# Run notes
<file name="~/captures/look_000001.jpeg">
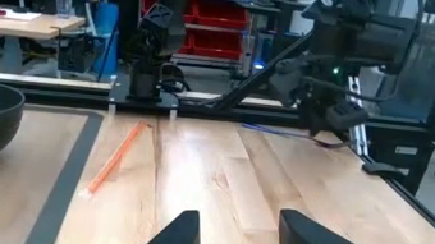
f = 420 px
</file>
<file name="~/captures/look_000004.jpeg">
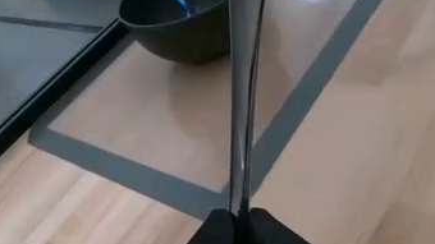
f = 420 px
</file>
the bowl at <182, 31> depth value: 0.384 m.
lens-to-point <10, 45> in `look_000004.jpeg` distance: 2.863 m.
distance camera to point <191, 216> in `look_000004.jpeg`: 0.308 m.
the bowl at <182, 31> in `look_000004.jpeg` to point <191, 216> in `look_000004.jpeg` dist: 0.172 m.
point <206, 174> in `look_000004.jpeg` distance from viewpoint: 0.335 m.
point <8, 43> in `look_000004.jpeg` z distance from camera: 2.895 m.
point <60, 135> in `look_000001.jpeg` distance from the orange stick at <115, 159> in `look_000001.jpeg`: 0.114 m.
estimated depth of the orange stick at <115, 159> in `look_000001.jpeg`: 0.549 m.
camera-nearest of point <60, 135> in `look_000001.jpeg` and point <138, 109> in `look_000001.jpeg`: Point <60, 135> in `look_000001.jpeg`.
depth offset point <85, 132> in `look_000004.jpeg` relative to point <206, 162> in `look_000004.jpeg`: 0.086 m.
